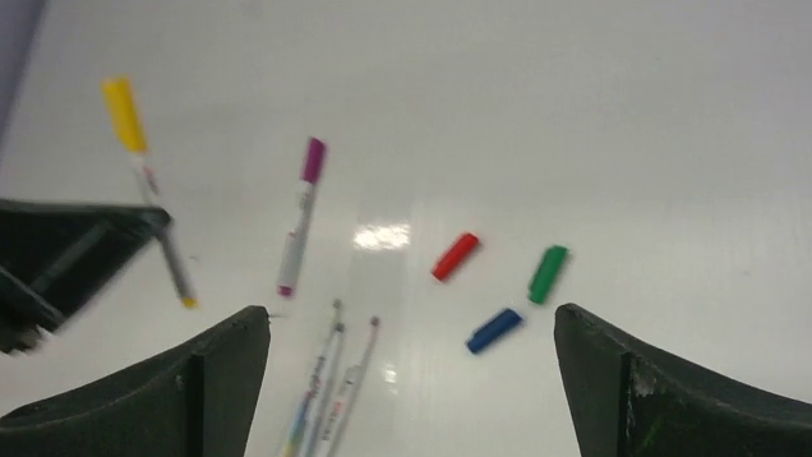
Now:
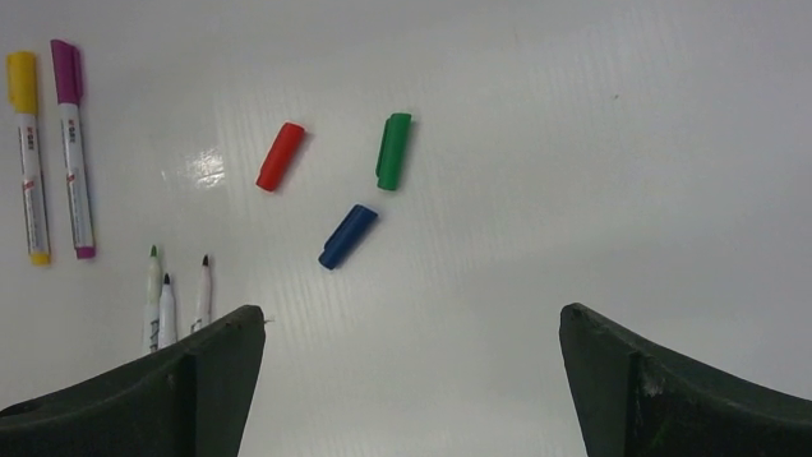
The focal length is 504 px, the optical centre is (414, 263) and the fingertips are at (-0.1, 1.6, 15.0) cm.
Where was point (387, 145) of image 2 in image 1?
[543, 268]
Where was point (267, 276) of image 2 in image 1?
[419, 345]
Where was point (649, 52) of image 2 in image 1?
[782, 244]
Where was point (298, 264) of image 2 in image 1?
[447, 342]
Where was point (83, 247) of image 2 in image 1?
[285, 286]
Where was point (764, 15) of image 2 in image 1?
out of view
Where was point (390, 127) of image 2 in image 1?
[548, 254]
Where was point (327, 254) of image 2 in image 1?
[474, 341]
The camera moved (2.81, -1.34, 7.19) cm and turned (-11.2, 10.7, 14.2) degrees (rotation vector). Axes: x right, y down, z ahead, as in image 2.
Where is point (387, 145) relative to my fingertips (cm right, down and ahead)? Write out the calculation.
In image 1: (543, 268)
Lens distortion: small
Corrected for the turn = (543, 268) rotated by (11.2, -10.7, -14.2) degrees = (434, 150)
Shift in x = 434 − 387 = 47 px
Pixels from centre = 434 − 414 = 20 px
Depth = (focal length × move right − pixels from centre × move ahead) ÷ shift = (504 × 2.81 − 20 × 7.19) ÷ 47 = (1416.24 − 143.8) ÷ 47 = 1272.44 ÷ 47 = 27.1 cm
Right of the camera = (x − centre x) × depth ÷ focal length = (387 − 414) × 27.1 ÷ 504 = -1.5 cm
Down from the camera = (y − centre y) × depth ÷ focal length = (145 − 263) × 27.1 ÷ 504 = -6.3 cm
Offset = (right, down, depth) − fingertips = (-1.5, -6.3, 27.1) − (-0.1, 1.6, 15.0) = (-1.4, -7.9, 12.1) cm
Is that point where the fingertips would close? no
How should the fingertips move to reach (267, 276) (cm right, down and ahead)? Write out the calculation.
In image 1: (419, 345)
Lens distortion: small
Corrected for the turn = (419, 345) rotated by (11.2, -10.7, -14.2) degrees = (333, 255)
Shift in x = 333 − 267 = 66 px
Pixels from centre = 333 − 414 = -81 px
Depth = (focal length × move right − pixels from centre × move ahead) ÷ shift = (504 × 2.81 − (-81) × 7.19) ÷ 66 = (1416.24 − (-582.39)) ÷ 66 = 1998.63 ÷ 66 = 30.3 cm
Right of the camera = (x − centre x) × depth ÷ focal length = (267 − 414) × 30.3 ÷ 504 = -8.8 cm
Down from the camera = (y − centre y) × depth ÷ focal length = (276 − 263) × 30.3 ÷ 504 = 0.8 cm
Offset = (right, down, depth) − fingertips = (-8.8, 0.8, 30.3) − (-0.1, 1.6, 15.0) = (-8.7, -0.8, 15.3) cm
Is that point where the fingertips would close? no
